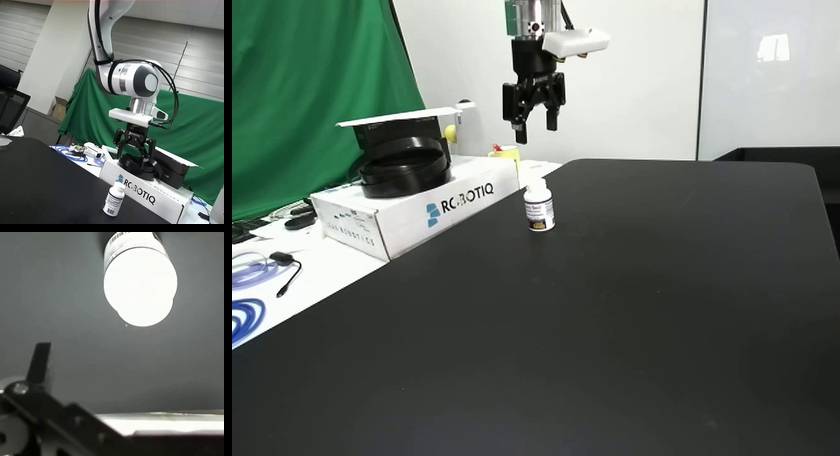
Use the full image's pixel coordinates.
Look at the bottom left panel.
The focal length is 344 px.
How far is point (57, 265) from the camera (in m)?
0.335
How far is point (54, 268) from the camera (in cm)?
33.6
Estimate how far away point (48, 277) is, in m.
0.341
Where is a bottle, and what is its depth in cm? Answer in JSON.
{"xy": [140, 279], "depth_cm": 24.5}
